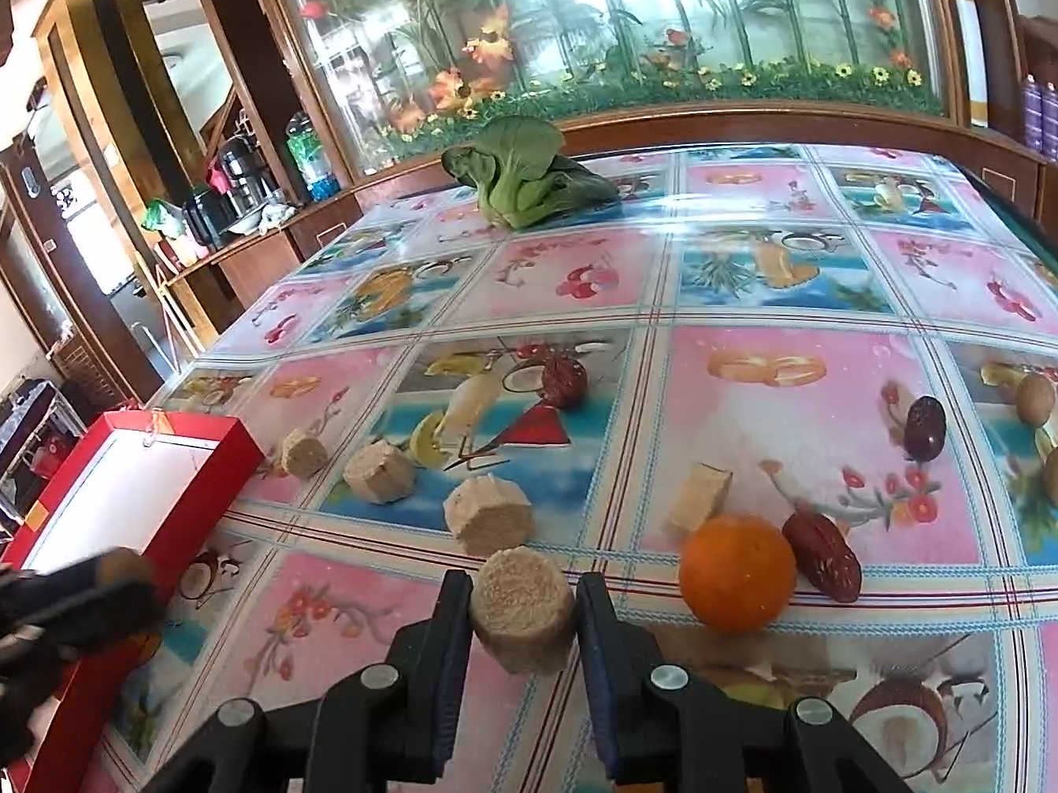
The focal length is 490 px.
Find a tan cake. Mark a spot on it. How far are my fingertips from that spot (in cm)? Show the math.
Where the fingertips would meet: pixel (528, 593), depth: about 12.9 cm
Tan cake: pixel (522, 600), depth: about 10.5 cm
Forward = object depth - fingertip depth = 10.5 - 12.9 = -2.4 cm
Right of the fingertips: about -0.1 cm
Down from the fingertips: about -0.5 cm
Total distance = sqrt(forward^2 + right^2 + down^2) = sqrt((-2.4)^2 + (-0.1)^2 + (-0.5)^2) = 2.5 cm
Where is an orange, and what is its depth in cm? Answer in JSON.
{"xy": [736, 565], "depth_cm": 11.0}
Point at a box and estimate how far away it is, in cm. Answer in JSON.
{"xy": [146, 483], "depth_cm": 27.3}
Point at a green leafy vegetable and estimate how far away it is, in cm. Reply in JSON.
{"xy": [518, 173], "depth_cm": 35.8}
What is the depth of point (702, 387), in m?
0.19
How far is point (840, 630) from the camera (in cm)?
11.0
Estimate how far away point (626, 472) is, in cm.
17.4
